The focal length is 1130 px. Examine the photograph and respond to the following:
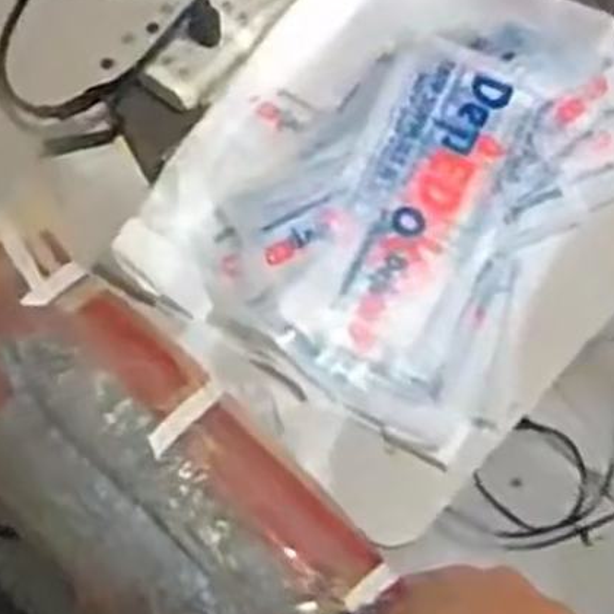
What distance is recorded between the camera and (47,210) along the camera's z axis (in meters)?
0.821

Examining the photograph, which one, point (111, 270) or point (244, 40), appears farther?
point (244, 40)

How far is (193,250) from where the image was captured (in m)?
0.827

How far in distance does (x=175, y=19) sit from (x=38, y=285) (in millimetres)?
325

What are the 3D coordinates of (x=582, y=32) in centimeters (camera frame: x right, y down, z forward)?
(21.9, -21.9, 92.0)

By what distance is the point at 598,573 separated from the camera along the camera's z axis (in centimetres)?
164.3

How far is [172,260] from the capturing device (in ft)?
2.702

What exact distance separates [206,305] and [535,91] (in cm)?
30.7

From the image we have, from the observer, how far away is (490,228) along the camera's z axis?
858 mm

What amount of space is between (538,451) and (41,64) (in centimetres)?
96.3

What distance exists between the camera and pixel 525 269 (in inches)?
34.06

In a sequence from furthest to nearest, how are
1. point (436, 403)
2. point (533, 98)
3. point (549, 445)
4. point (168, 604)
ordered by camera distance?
point (549, 445)
point (533, 98)
point (436, 403)
point (168, 604)

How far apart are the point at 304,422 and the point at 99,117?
0.281 m

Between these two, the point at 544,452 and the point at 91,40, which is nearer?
the point at 91,40

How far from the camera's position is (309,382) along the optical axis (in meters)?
0.814

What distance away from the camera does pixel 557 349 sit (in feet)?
2.864

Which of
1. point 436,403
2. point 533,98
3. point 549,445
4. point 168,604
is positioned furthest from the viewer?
point 549,445

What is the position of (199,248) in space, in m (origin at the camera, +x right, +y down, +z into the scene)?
(-0.079, -0.043, 0.828)

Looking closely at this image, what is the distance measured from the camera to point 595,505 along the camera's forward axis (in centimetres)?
160.0

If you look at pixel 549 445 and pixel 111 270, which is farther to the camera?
pixel 549 445

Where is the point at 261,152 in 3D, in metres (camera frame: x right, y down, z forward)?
(-0.034, -0.117, 0.853)

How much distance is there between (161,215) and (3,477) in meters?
0.296

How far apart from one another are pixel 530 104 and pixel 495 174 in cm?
6.7
